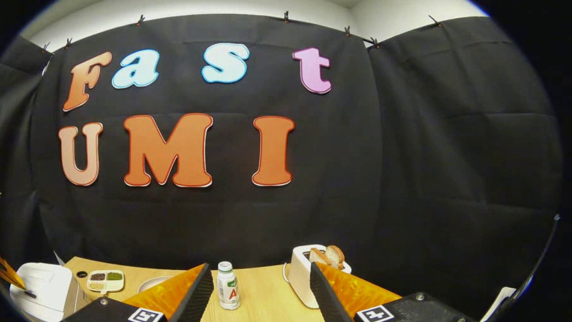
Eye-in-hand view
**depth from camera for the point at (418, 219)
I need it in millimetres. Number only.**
695

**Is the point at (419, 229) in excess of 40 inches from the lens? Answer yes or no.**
no

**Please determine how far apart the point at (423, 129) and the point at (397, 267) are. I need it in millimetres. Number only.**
690

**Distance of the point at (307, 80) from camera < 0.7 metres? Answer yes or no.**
no

